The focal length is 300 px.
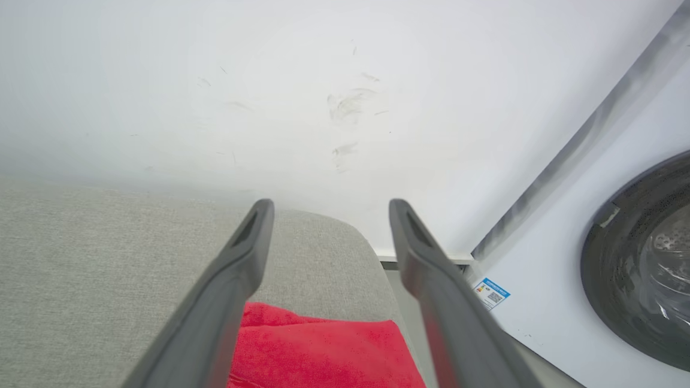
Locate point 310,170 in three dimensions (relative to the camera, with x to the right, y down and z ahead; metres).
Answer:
(-0.068, -0.045, 0.563)

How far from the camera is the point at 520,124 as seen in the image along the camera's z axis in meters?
0.59

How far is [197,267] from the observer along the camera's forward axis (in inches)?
11.24

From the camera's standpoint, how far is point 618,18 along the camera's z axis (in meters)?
0.49

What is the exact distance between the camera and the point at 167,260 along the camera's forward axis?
0.28 meters

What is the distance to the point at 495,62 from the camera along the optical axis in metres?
0.50

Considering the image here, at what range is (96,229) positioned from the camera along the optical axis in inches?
10.92

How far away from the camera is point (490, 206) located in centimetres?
72.7

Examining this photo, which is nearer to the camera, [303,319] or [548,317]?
[303,319]

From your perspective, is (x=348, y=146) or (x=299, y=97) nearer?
(x=299, y=97)

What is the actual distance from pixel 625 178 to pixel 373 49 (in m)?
0.56

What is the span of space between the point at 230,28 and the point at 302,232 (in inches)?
11.83

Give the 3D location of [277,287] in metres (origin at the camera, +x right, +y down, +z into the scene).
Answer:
(-0.071, 0.097, 0.302)

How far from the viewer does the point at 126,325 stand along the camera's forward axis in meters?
0.22

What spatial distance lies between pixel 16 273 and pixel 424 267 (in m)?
0.33

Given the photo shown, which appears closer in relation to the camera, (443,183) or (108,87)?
(108,87)

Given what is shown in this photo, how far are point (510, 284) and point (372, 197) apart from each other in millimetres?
452
